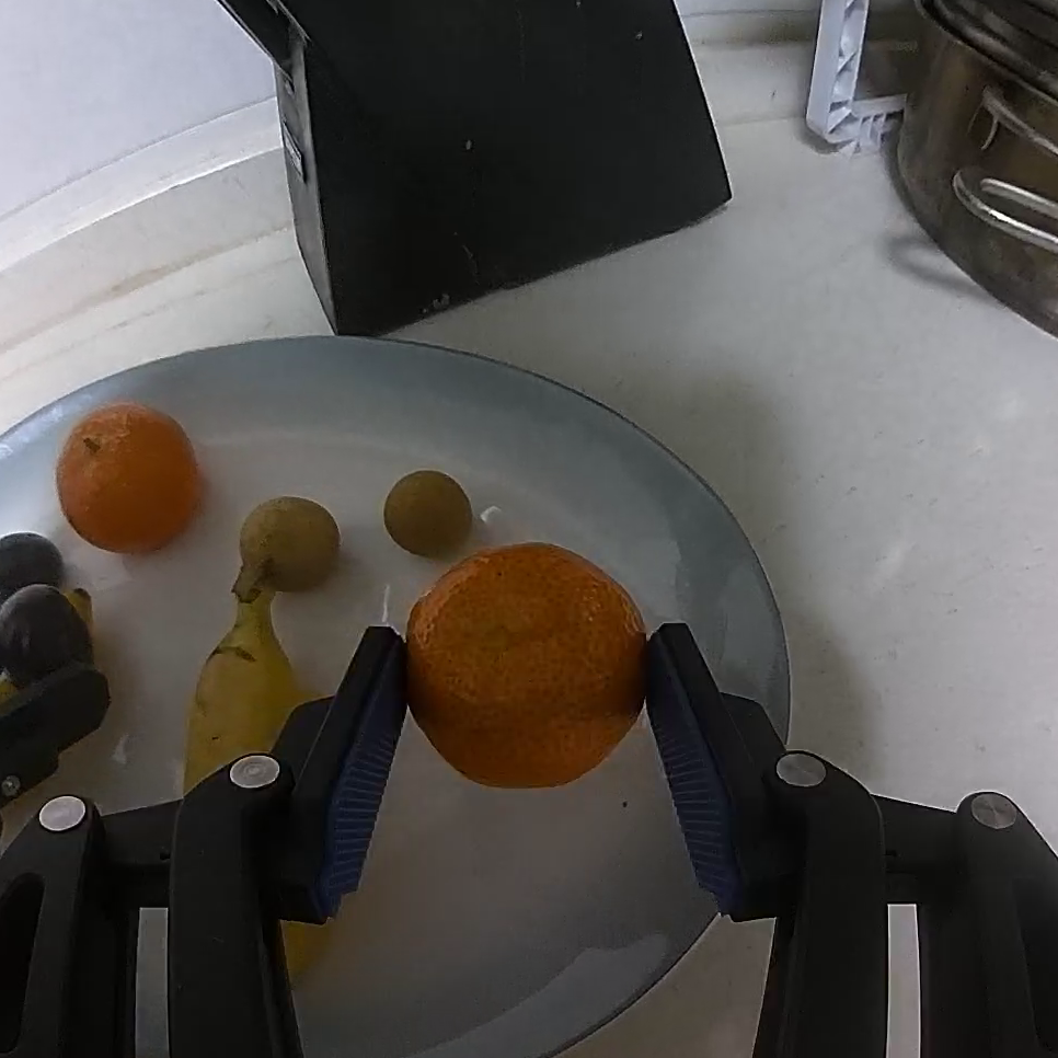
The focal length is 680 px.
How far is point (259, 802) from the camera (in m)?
0.070
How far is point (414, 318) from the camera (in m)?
0.244
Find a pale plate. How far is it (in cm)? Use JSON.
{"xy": [505, 924], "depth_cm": 12.5}
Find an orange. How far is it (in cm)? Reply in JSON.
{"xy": [524, 677], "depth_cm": 10.4}
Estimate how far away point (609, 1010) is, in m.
0.099
